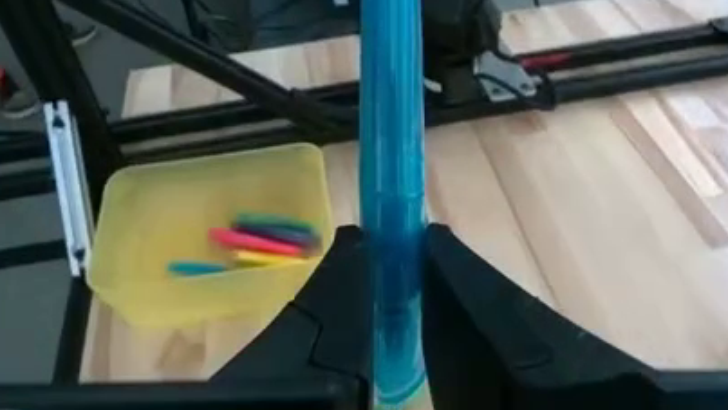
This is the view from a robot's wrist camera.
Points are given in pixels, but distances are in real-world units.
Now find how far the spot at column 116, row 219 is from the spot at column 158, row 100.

22.1 centimeters.

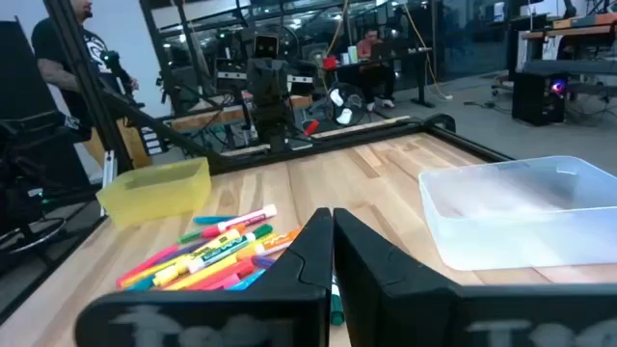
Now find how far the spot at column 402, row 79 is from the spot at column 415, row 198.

478.7 centimeters.

